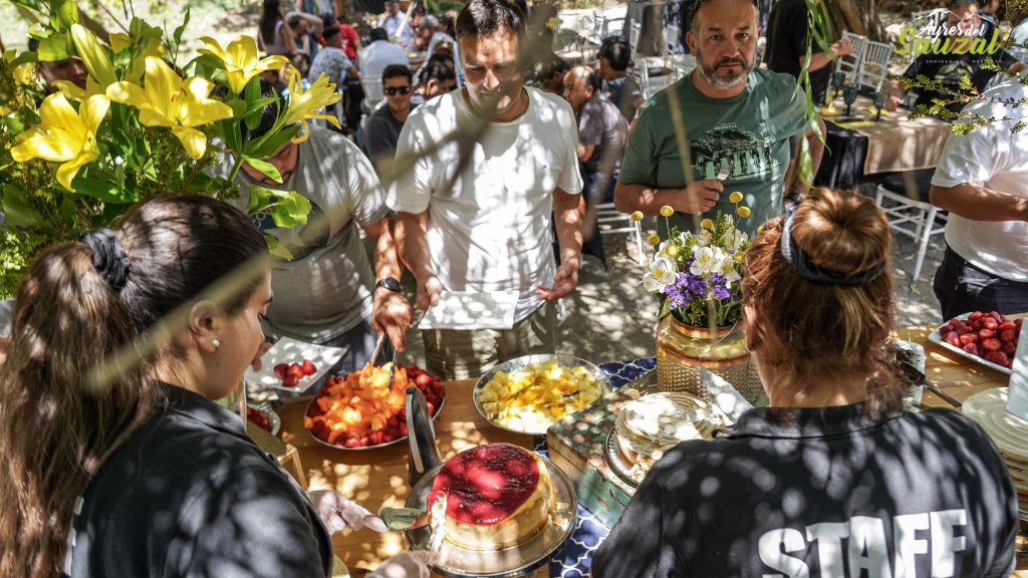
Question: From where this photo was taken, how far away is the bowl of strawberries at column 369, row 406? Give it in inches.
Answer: 80.8 in

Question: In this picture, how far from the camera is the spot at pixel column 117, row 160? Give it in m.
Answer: 1.370 m

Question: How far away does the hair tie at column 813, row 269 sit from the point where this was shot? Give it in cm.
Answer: 129.6 cm

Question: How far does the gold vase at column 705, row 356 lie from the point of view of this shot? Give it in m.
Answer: 1.862 m

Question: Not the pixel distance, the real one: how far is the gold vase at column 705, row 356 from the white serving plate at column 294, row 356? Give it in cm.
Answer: 100.7 cm

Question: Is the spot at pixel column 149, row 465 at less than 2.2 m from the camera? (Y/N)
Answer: Y

